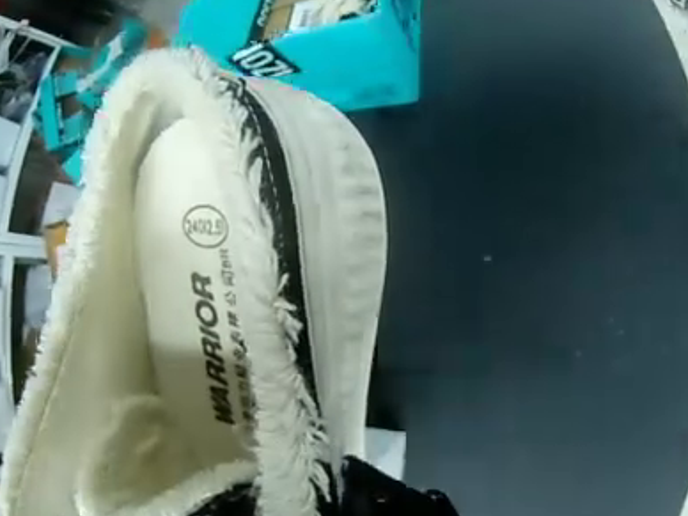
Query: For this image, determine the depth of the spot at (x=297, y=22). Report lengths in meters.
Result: 0.528 m from the camera.
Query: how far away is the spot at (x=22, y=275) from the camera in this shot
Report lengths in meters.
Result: It's roughly 1.533 m from the lens.
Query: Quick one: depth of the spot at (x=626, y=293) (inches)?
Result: 12.0 in or so.
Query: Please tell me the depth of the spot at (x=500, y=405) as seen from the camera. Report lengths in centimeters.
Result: Close to 33.9 cm.
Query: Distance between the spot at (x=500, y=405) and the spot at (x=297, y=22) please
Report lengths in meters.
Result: ~0.618 m
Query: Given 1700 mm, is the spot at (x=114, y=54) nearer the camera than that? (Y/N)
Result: Y.
